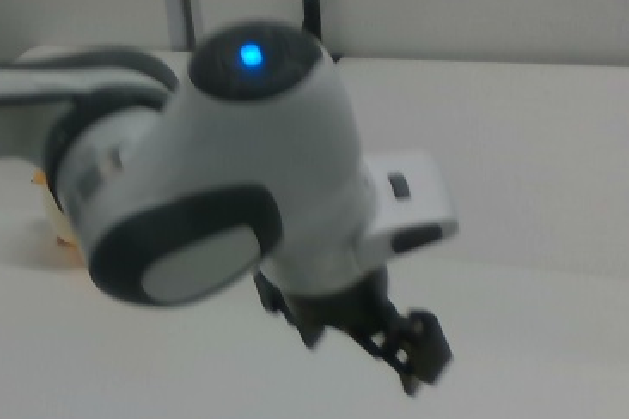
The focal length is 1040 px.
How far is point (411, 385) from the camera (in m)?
0.777
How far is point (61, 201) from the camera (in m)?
0.620
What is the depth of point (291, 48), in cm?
54.8
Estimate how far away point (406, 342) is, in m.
0.709
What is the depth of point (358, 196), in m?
0.618
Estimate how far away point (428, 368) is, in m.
0.725
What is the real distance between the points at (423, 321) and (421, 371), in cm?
4.5
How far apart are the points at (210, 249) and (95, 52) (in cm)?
15.8
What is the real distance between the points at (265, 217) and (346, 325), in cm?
16.0
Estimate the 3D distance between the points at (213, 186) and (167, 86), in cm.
11.0
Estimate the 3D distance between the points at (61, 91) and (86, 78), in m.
0.018
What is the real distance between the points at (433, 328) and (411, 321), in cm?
1.6
